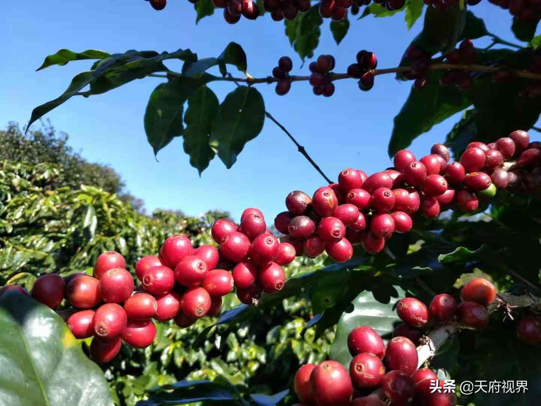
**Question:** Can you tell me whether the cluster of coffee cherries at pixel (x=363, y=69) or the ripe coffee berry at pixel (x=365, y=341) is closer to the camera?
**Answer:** the ripe coffee berry

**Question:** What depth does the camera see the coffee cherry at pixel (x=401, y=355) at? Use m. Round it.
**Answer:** around 0.22 metres

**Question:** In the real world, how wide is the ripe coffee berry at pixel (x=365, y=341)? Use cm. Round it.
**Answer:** around 1 centimetre

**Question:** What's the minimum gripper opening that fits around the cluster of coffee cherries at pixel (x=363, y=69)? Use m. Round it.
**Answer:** around 0.02 metres

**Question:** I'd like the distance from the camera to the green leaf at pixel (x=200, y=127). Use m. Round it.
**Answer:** around 0.44 metres

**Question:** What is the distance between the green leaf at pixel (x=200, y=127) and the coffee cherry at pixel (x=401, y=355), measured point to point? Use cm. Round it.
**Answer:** around 27 centimetres

